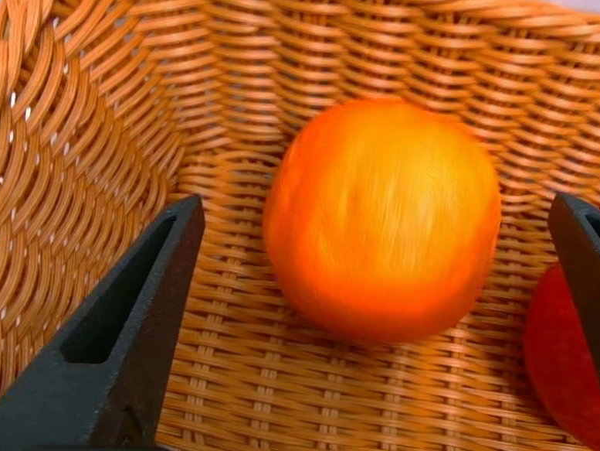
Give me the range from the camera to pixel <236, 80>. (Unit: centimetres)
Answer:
Roughly 19.2 centimetres from the viewpoint.
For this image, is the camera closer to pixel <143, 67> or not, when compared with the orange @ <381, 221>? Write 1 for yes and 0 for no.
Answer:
0
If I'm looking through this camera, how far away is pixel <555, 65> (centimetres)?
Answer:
Depth: 17.4 centimetres.
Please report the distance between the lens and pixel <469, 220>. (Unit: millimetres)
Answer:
About 141 millimetres.
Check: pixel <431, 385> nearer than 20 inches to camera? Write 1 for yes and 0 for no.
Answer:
1
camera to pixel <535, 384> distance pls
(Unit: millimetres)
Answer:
Depth: 164 millimetres.
